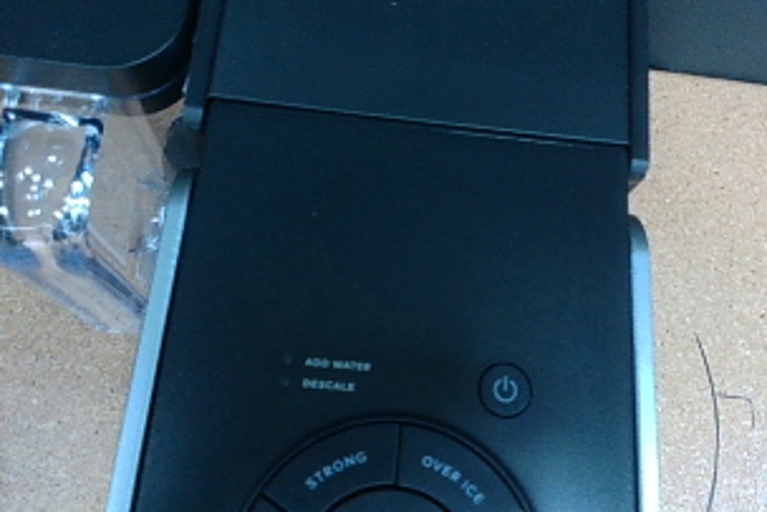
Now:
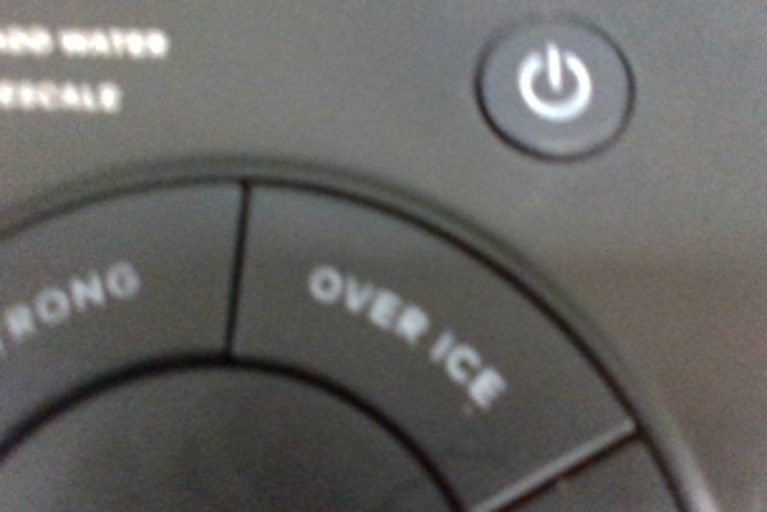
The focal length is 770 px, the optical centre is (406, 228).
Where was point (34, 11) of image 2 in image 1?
[322, 351]
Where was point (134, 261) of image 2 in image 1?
[364, 450]
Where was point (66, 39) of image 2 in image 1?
[334, 363]
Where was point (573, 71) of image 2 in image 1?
[512, 385]
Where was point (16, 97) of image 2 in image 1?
[317, 384]
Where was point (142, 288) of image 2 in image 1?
[367, 460]
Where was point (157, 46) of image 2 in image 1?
[367, 367]
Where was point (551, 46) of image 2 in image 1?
[505, 375]
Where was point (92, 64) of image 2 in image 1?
[343, 372]
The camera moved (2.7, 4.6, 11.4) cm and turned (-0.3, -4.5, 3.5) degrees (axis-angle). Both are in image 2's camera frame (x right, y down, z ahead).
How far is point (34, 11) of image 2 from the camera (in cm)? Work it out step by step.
Same point in image 1: (322, 351)
Lens distortion: small
With the camera's turn undone = (322, 351) rotated by (0.3, 4.5, -3.5) degrees = (390, 349)
Disparity in x = 390 - 34 = 356 px
Pixels from centre = 390 - 406 = -16 px
Depth = (focal length · move right - pixels from centre · move ahead) / disparity = (770 · 2.7 - (-16) · 11.4) / 356 = (2079 - (-182.4)) / 356 = 2261.4 / 356 = 6.4 cm
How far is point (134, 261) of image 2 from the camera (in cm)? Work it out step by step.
Same point in image 1: (364, 450)
Lens distortion: small
With the camera's turn undone = (364, 450) rotated by (0.3, 4.5, -3.5) degrees = (438, 446)
Disparity in x = 438 - 134 = 304 px
Pixels from centre = 438 - 406 = 32 px
Depth = (focal length · move right - pixels from centre · move ahead) / disparity = (770 · 2.7 - 32 · 11.4) / 304 = (2079 - 364.8) / 304 = 1714.2 / 304 = 5.6 cm
